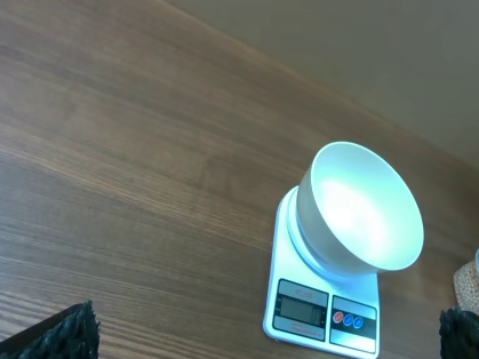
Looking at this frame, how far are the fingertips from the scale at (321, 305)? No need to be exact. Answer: 0.34m
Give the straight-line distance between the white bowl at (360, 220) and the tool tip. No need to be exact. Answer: 0.42m
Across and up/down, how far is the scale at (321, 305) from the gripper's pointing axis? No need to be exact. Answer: right 0.05m, down 0.23m
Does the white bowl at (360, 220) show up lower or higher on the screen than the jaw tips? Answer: higher
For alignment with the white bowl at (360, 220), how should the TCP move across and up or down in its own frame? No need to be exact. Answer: right 0.11m, down 0.18m
